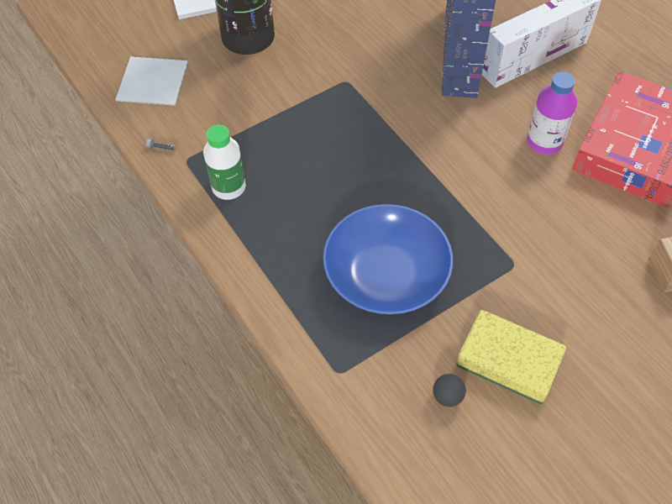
The scene depth at the bottle located at <553, 115> is 1.13 meters.
The scene depth at pixel <39, 364> is 1.77 meters.
The scene depth at the bowl located at <388, 259> is 1.10 meters.
The scene depth at the ball located at <449, 390> is 0.96 meters.
The scene depth at the tile located at <152, 81> is 1.29 meters.
The scene depth at pixel <449, 11> is 1.22 meters.
